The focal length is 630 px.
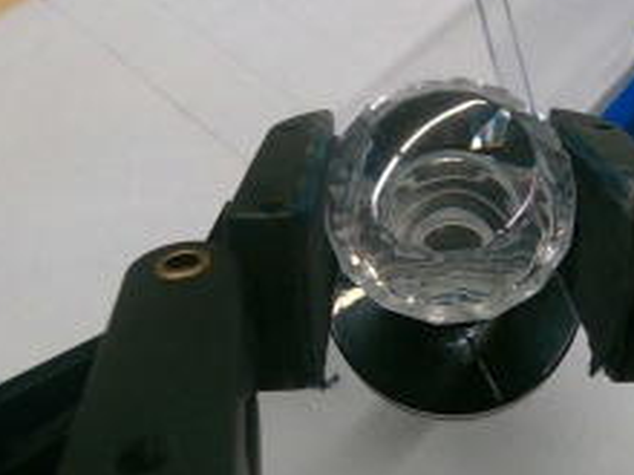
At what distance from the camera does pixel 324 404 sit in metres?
0.18

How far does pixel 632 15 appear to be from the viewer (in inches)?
7.57

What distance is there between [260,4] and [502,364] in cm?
20.3

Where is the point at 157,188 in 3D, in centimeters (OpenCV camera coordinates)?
(-5.4, -1.7, 22.5)

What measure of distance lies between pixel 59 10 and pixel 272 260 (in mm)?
241

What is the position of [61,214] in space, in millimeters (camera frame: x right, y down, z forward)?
(-85, -8, 225)

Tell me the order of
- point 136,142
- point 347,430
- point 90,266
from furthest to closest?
point 136,142, point 90,266, point 347,430

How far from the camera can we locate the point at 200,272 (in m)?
0.08

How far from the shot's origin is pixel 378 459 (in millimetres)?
170

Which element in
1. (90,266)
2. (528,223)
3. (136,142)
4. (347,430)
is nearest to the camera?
(528,223)

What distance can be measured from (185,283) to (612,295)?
5.7cm

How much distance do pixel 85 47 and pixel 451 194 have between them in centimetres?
21.4

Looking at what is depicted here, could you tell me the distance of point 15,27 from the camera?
27.6 centimetres

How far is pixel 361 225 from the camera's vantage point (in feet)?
0.31

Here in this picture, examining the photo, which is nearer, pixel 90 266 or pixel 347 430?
pixel 347 430

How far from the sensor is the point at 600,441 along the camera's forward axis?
162 millimetres

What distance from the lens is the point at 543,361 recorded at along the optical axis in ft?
0.36

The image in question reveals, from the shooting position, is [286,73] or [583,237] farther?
[286,73]

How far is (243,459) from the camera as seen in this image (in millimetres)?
59

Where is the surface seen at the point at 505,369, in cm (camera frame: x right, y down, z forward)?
(3.4, 2.4, 11.0)

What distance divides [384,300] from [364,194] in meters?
0.02
